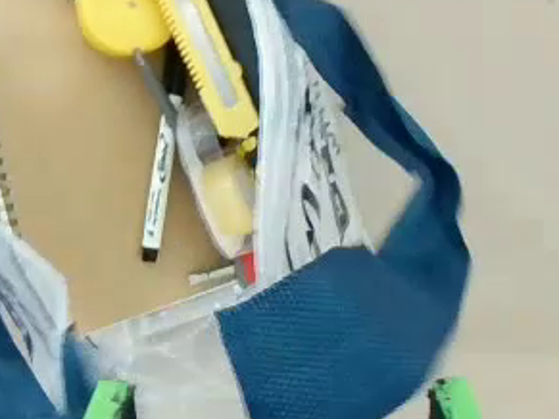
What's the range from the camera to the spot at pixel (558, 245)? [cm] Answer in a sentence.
Measured from the camera, the spot at pixel (558, 245) is 43.8cm away.
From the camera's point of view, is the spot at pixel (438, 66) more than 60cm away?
no
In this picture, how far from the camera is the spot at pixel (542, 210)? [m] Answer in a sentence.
The distance between the lens and the spot at pixel (542, 210) is 0.434m.
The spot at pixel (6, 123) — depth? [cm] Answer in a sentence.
Looking through the camera, the spot at pixel (6, 123) is about 34.6cm away.
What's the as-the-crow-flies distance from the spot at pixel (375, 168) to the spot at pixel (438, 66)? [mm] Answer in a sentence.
The direct distance between the spot at pixel (375, 168) and the spot at pixel (438, 66) works out to 75mm.
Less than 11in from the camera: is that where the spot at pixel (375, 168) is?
no
